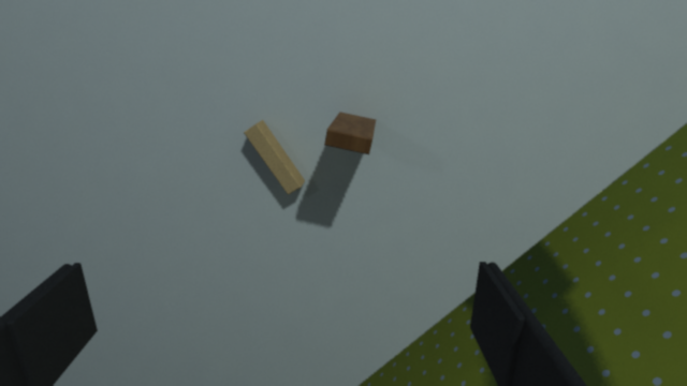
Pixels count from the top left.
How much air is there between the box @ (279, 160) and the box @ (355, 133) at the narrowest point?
4.8 centimeters
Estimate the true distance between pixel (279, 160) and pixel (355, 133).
8.4 centimeters
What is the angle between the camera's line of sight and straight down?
21°
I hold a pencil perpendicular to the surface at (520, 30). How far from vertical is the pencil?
0°
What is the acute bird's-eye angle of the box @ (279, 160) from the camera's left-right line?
57°
